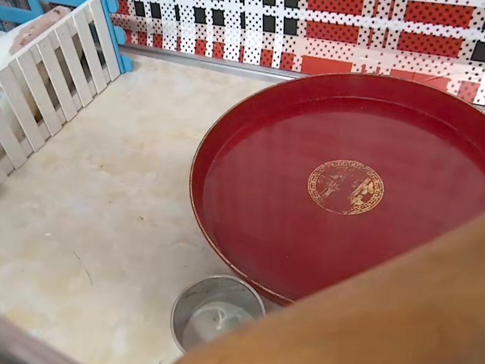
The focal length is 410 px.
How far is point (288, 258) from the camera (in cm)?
36.9
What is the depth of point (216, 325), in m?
0.34
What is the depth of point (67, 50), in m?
0.52
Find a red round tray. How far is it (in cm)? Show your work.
Pixel: (346, 164)
Endpoints: (203, 231), (472, 106)
Size in the image = √((472 - 203)² + (231 - 106)²) = 297 px
True size ≈ 30.2 cm
Depth = focal length × true size / size in the image = 410 × 30.2 / 297 = 41.7 cm
